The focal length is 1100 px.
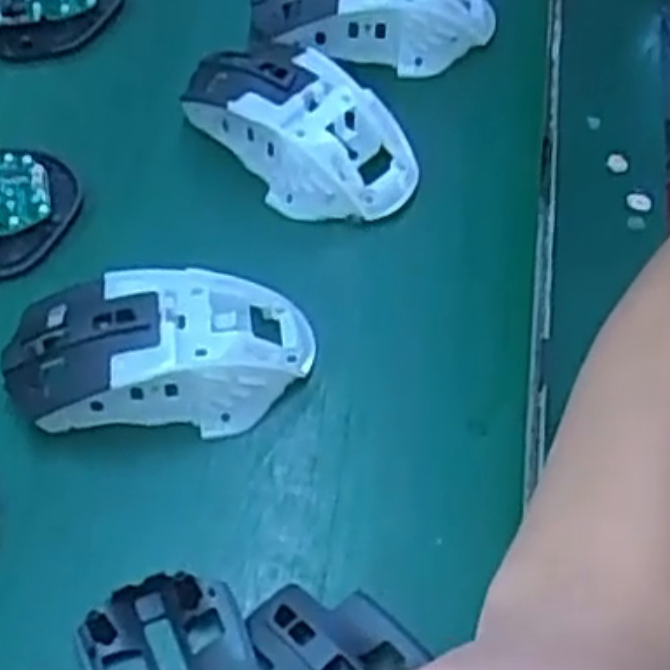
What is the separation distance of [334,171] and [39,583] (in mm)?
206

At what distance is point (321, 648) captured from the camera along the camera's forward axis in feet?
1.174

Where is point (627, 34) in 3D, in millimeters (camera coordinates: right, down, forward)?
(147, -152, 563)

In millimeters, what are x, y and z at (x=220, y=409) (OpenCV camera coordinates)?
(-43, 28, 415)

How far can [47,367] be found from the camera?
16.20 inches

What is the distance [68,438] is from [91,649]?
85 mm

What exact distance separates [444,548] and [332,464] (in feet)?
0.172

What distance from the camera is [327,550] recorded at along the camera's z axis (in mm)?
395

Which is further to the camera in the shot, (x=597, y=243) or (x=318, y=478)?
(x=597, y=243)

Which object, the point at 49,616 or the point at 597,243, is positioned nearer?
the point at 49,616

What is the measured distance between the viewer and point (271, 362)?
41.8 centimetres

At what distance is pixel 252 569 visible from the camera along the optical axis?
390 millimetres

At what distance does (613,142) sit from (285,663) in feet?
0.943

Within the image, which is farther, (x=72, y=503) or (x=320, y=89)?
(x=320, y=89)

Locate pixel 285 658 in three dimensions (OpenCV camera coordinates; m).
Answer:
(-0.016, 0.106, 0.358)

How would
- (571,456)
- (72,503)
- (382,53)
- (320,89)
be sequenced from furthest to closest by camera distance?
1. (382,53)
2. (320,89)
3. (72,503)
4. (571,456)

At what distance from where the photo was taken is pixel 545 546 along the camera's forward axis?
328 mm

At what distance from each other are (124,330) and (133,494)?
0.201 feet

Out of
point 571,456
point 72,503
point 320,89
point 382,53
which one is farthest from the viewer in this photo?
point 382,53

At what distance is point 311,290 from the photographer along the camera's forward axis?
1.487 ft

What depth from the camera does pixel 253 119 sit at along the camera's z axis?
47.4cm

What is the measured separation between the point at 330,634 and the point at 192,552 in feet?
0.201

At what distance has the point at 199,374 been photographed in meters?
0.404
